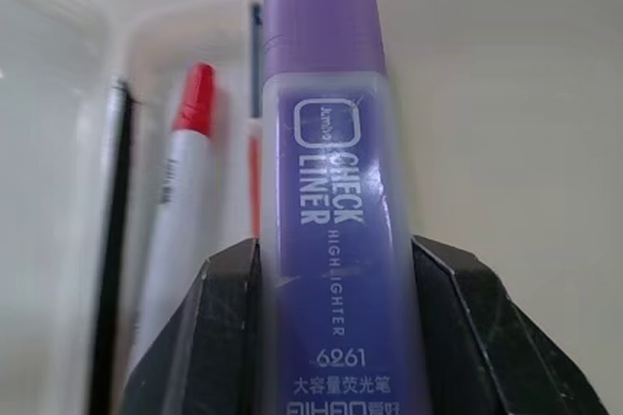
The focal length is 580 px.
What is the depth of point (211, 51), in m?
0.220
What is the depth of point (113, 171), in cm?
19.6
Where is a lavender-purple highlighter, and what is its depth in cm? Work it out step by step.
Location: (330, 256)
Opposite edges: (260, 242), (408, 242)
Size in the image = 408 - 260 = 148 px
Real size ≈ 2.3 cm
Depth = focal length × real size / size in the image = 580 × 2.3 / 148 = 9.0 cm
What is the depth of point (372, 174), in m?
0.092
